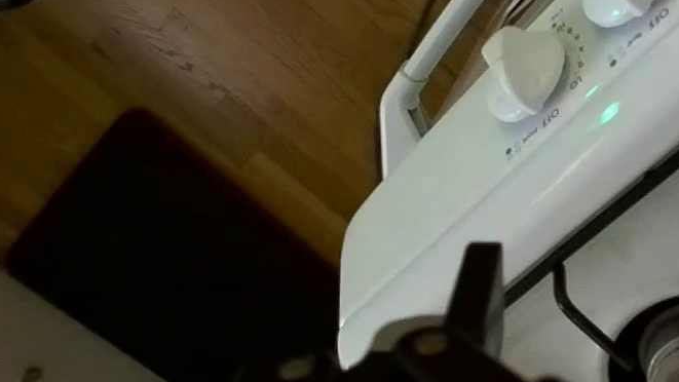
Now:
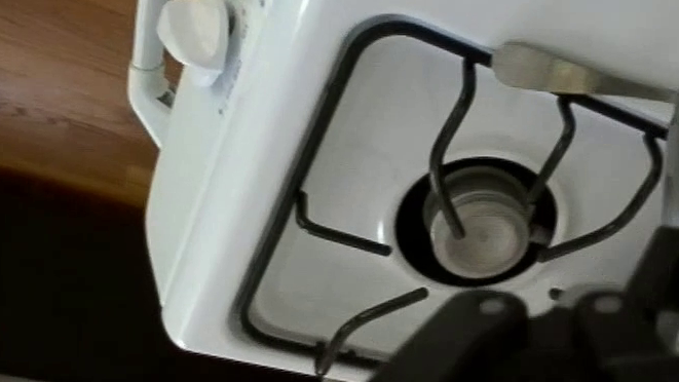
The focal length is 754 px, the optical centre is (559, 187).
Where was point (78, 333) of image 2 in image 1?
[133, 288]
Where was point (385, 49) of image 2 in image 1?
out of view
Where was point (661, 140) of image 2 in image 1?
out of view
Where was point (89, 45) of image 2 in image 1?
[278, 32]
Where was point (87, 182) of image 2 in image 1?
[213, 152]
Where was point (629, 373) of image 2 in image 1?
on the gripper
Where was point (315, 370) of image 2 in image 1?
out of view
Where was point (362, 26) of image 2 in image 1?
out of view
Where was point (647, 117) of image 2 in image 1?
out of view
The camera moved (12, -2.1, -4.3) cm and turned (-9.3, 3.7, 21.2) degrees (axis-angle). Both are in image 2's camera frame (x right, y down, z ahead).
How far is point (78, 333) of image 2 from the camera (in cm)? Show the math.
In image 1: (133, 288)
Lens distortion: small
With the camera's turn undone = (133, 288) rotated by (9.3, -3.7, -21.2) degrees = (124, 327)
Disparity in x = 124 - 78 = 46 px
Pixels from centre = 124 - 559 = -435 px
Depth = (focal length * move right - pixels from centre * move ahead) / disparity = (754 * 12 - (-435) * (-4.3)) / 46 = (9048 - 1870.5) / 46 = 7177.5 / 46 = 156.0 cm
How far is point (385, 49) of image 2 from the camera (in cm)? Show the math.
In image 1: out of view, so can't triangulate
Estimated depth ≈ 37.4 cm
